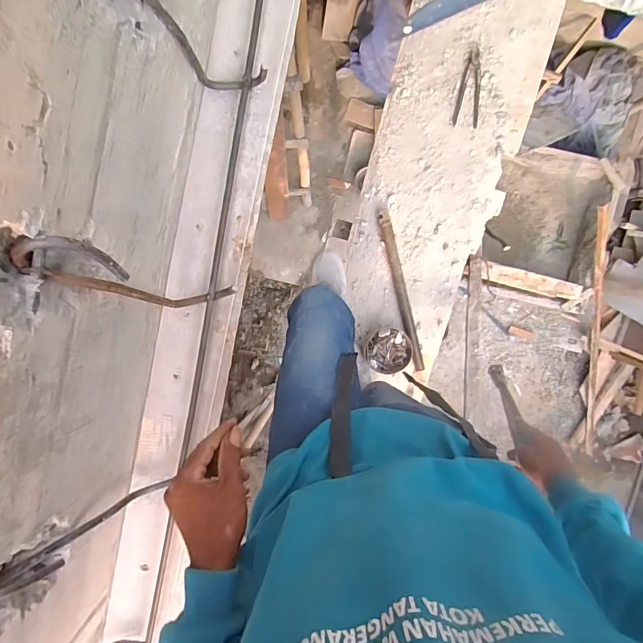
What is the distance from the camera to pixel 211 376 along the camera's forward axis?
54.7 cm

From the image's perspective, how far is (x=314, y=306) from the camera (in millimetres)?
655

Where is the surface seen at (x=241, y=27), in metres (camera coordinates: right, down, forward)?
(-0.089, -0.330, 0.480)

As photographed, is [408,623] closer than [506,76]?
Yes

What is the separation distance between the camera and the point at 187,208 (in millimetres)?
500

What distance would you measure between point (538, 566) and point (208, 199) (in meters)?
0.468

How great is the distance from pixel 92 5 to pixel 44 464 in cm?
34.2

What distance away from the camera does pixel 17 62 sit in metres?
0.239

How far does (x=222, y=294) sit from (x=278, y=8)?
335 mm

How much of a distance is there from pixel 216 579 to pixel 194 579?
24 millimetres

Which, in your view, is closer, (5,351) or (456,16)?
(5,351)

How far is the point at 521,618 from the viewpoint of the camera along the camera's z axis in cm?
21.7

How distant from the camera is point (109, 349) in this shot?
40.9 cm

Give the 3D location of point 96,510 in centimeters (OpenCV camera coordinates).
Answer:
(-23.9, 20.1, 45.4)

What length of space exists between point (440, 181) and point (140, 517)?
1.066 metres

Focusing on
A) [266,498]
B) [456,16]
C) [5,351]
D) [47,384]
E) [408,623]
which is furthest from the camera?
[456,16]

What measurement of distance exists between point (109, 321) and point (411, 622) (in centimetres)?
33.9

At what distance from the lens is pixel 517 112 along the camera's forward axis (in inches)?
44.60

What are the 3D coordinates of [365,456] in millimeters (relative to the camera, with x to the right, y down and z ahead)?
(50, 154, 486)

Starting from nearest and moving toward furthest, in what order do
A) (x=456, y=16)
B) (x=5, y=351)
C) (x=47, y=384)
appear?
(x=5, y=351), (x=47, y=384), (x=456, y=16)

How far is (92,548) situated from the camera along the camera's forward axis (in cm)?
47.2

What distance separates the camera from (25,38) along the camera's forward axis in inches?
9.44

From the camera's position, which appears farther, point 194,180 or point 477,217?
point 477,217
